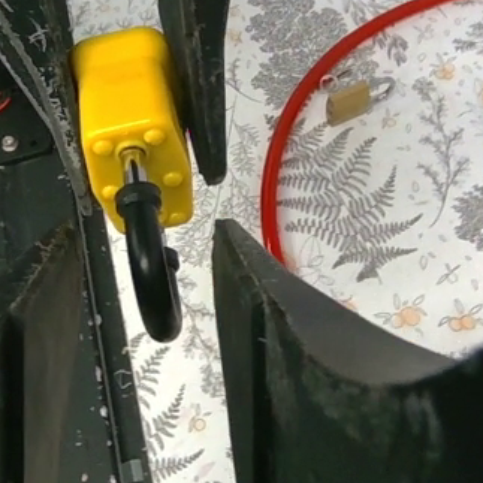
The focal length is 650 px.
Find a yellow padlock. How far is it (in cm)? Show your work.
Location: (123, 68)
Endpoints: (80, 139), (178, 122)
Span in the image = sqrt((178 - 80)^2 + (139 - 122)^2) = 99 px
True span: about 2.4 cm
Distance = focal length * true span / span in the image = 650 * 2.4 / 99 = 15.8 cm
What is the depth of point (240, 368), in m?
0.098
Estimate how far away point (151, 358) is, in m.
0.463
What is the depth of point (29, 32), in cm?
15.9
